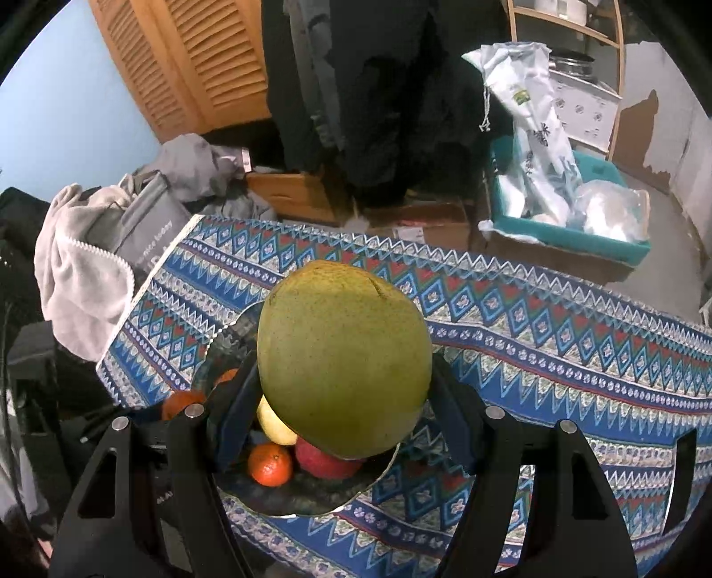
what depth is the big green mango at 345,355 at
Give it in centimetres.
8.0 cm
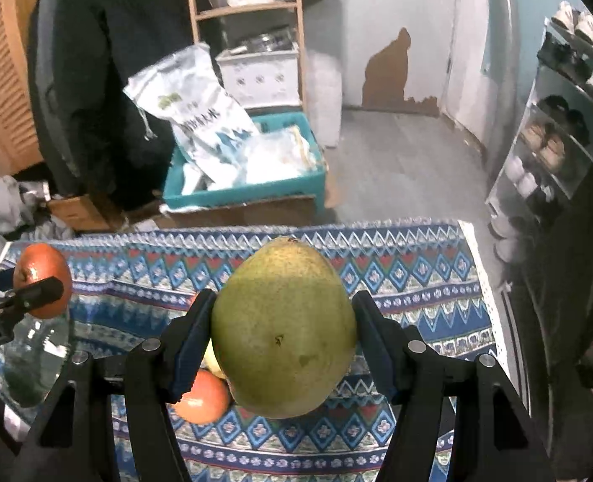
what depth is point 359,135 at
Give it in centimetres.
127.9 cm
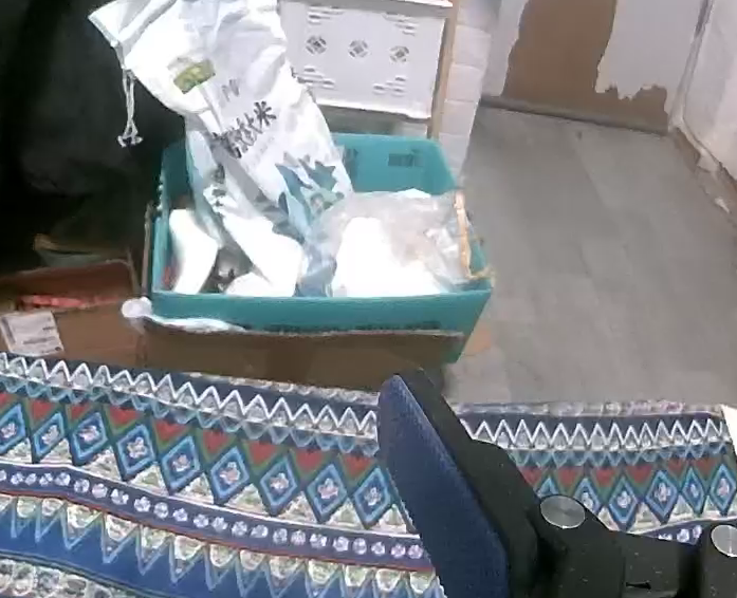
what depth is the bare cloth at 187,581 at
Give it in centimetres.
40.6 cm
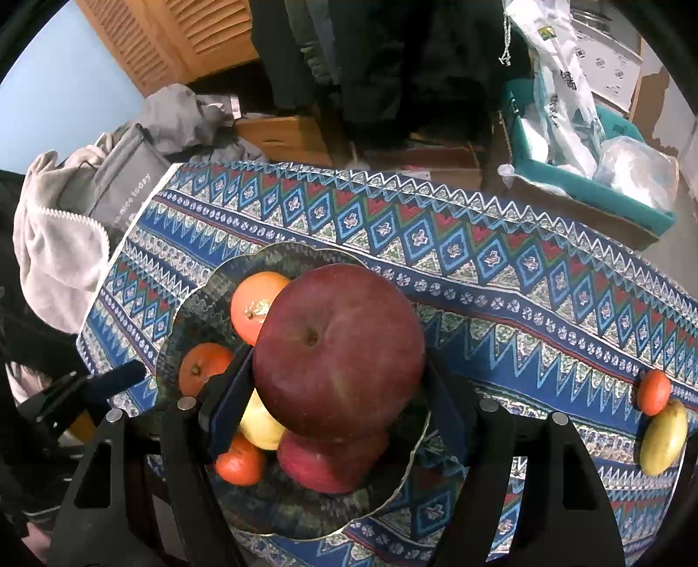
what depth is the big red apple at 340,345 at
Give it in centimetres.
8.4 cm
